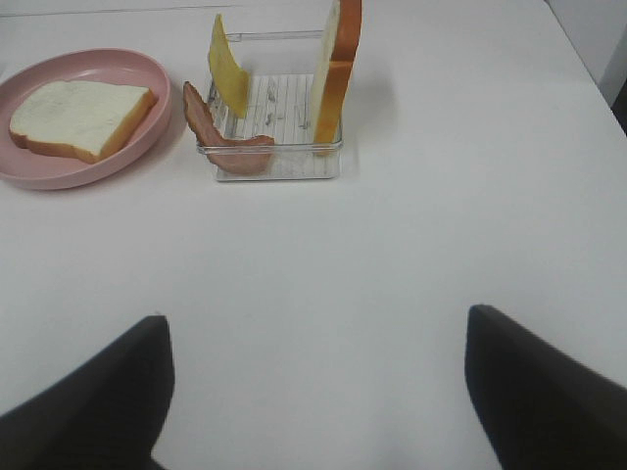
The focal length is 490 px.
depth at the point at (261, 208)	454 mm
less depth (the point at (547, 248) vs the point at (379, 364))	the point at (379, 364)
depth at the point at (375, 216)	440 mm
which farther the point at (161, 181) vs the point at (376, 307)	the point at (161, 181)
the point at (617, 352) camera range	349 mm
